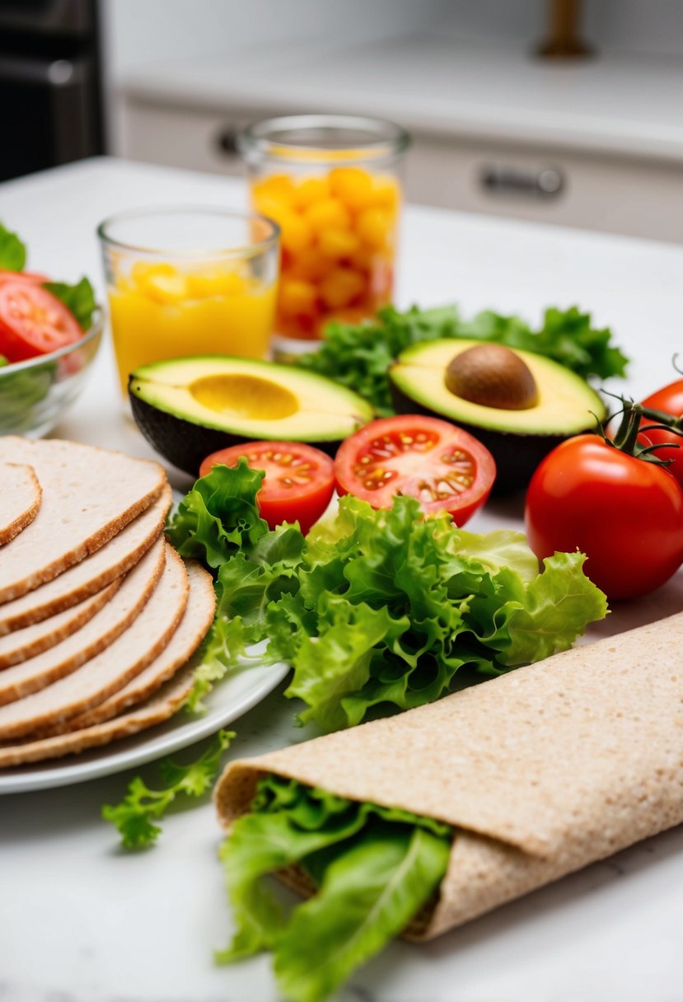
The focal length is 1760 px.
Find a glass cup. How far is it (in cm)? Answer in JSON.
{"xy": [328, 216], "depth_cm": 87.8}
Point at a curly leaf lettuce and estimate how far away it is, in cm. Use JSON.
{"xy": [375, 599], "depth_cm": 63.0}
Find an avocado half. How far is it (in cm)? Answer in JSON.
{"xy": [238, 407], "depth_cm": 77.6}
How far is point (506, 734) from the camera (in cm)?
57.8
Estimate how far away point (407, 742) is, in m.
0.57
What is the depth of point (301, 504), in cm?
69.4
